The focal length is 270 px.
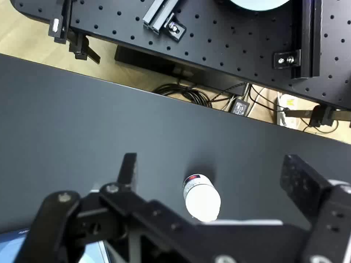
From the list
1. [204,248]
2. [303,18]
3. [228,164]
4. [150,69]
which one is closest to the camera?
[204,248]

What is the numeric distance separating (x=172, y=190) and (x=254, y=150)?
171mm

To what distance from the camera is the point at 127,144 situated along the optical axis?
19.27 inches

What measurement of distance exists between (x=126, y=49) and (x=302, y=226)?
3.250ft

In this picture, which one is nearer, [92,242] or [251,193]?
[92,242]

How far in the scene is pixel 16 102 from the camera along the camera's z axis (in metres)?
0.465

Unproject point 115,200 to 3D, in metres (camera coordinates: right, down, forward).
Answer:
(-0.024, 0.027, 0.105)

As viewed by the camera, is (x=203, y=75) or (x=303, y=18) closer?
(x=303, y=18)

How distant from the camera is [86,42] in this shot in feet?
1.613

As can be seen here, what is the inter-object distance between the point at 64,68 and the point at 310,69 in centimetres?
113.1

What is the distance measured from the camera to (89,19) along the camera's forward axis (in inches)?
17.03

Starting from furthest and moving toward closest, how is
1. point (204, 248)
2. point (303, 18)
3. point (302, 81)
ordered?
point (302, 81)
point (303, 18)
point (204, 248)

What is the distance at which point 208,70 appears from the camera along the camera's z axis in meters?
0.471

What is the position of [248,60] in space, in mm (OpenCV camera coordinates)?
(120, -118, 451)

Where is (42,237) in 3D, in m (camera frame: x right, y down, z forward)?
(-0.043, 0.034, 0.084)

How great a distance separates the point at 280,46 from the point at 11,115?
480 mm

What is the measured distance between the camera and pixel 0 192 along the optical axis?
48.3cm

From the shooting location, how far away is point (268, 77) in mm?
457

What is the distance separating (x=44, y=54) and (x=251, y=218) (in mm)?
1188

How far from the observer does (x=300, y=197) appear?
14.2 centimetres

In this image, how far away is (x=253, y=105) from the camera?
1296mm

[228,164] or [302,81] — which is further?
[228,164]

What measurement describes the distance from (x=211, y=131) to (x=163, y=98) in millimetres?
107
